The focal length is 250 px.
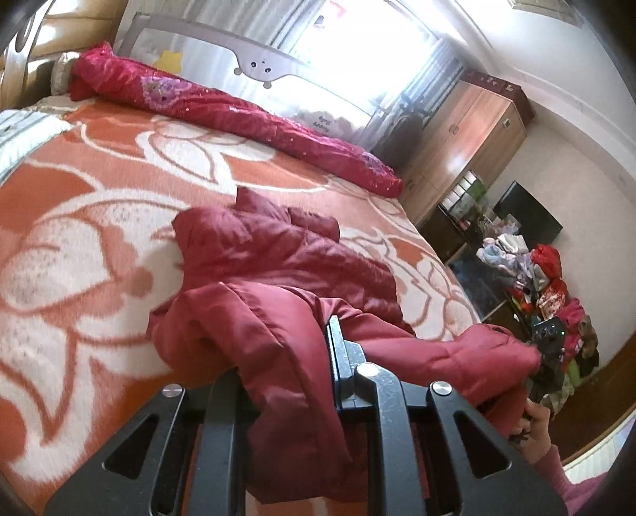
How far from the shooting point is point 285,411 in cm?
6.2

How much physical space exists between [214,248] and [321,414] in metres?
0.29

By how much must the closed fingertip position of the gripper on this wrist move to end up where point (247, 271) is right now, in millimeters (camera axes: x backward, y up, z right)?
(-199, 18, -81)

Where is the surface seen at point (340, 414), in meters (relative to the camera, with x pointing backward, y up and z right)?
(-0.065, -0.048, 0.011)

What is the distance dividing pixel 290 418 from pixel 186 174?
610 millimetres

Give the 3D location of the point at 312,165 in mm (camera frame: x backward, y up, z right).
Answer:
(-1069, 431, 30)

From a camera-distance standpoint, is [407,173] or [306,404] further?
[407,173]

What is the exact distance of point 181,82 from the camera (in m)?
0.73

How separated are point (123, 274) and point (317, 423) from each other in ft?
1.16

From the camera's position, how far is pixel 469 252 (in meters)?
1.78

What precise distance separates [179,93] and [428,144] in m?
2.44

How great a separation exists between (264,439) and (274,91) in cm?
167.8

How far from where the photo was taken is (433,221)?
211.3 cm

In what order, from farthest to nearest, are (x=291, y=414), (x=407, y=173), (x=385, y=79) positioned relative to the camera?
(x=407, y=173), (x=385, y=79), (x=291, y=414)

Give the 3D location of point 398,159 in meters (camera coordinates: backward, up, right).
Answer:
(-2.377, 1.085, 1.004)

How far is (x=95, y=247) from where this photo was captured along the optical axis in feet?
0.92

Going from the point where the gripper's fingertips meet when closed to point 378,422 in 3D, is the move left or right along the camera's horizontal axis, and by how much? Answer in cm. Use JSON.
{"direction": "right", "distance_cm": 2.0}

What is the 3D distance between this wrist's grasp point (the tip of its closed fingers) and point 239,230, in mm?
254

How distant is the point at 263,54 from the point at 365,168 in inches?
38.18

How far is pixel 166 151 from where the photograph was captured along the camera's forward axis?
55.6 cm

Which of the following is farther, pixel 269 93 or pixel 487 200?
pixel 487 200

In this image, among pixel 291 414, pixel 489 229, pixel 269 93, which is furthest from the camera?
pixel 489 229

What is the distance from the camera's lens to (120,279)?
0.28 m

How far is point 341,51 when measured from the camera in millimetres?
1617

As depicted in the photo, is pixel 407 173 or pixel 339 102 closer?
pixel 339 102

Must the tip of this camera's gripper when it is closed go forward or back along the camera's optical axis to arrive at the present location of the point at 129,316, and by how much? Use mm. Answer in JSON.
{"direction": "forward", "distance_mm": 121}

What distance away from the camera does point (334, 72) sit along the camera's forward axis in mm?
1759
